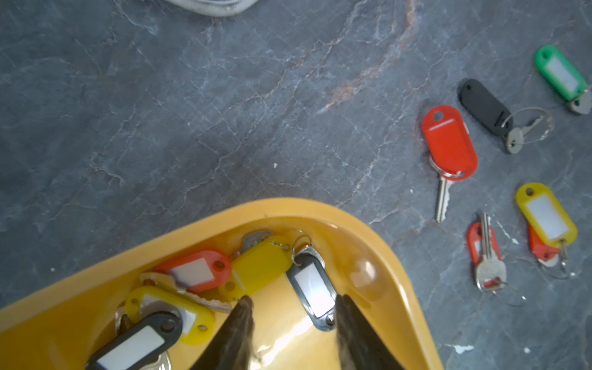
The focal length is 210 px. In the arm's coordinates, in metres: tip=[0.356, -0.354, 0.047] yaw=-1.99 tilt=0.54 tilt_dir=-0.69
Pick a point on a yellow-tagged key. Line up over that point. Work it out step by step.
Yellow-tagged key: at (266, 261)
Spot straight below the gripper: (285, 276)
Offset right in the picture ≈ -0.012 m
Offset up in the picture ≈ 0.010 m
Picture right, in the arm's axes = (cos(yaw), sin(yaw)) = (cos(-1.99), sin(-1.99)) = (-0.407, -0.913)
Picture up, in the arm's axes = (-sin(yaw), cos(yaw)) = (0.913, -0.407)
Move = offset right × picture right + offset up × picture up = -0.012 × (-0.407, -0.913) + 0.010 × (0.913, -0.407) = (0.014, 0.007) m
New position = tip + move = (0.356, -0.354) + (0.014, 0.007) = (0.370, -0.347) m
Length of the move = √(0.014² + 0.007²) = 0.016 m
Lined up already (within 0.02 m)? 0.016 < 0.02, so yes
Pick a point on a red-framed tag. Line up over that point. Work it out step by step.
Red-framed tag: at (445, 133)
Spot straight below the gripper: (285, 276)
Offset right in the picture ≈ 0.107 m
Offset up in the picture ≈ 0.086 m
Picture right, in the arm's axes = (cos(yaw), sin(yaw)) = (cos(-1.99), sin(-1.99)) = (-0.407, -0.913)
Picture up, in the arm's axes = (-sin(yaw), cos(yaw)) = (0.913, -0.407)
Move = offset right × picture right + offset up × picture up = 0.107 × (-0.407, -0.913) + 0.086 × (0.913, -0.407) = (0.035, -0.133) m
New position = tip + move = (0.356, -0.354) + (0.035, -0.133) = (0.391, -0.487) m
Length of the move = √(0.035² + (-0.133)²) = 0.138 m
Lined up already (within 0.02 m)? 0.138 ≥ 0.02, so no
